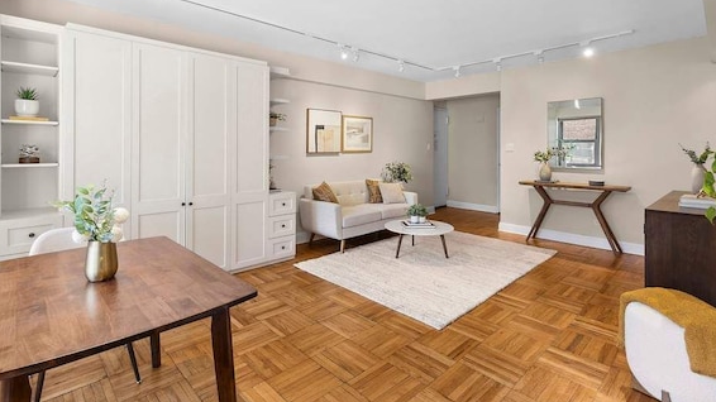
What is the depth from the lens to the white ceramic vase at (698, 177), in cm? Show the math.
Opposite edges: (699, 164), (696, 193)
True size parallel to the image plane ≈ 22.0 cm
Size in the image = sqrt((699 - 696)^2 + (193 - 164)^2) = 29 px
Focal length ≈ 360 px
Depth = focal length * true size / size in the image = 360 * 22.0 / 29 = 273.1 cm
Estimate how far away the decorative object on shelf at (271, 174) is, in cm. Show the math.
Opposite edges: (269, 160), (273, 190)
True size parallel to the image plane ≈ 38.0 cm
Size in the image = sqrt((273 - 269)^2 + (190 - 160)^2) = 30 px
Depth = focal length * true size / size in the image = 360 * 38.0 / 30 = 456.0 cm
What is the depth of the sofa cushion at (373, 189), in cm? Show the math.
Opposite edges: (372, 178), (375, 203)
True size parallel to the image plane ≈ 37.3 cm
Size in the image = sqrt((375 - 372)^2 + (203 - 178)^2) = 25 px
Depth = focal length * true size / size in the image = 360 * 37.3 / 25 = 537.1 cm
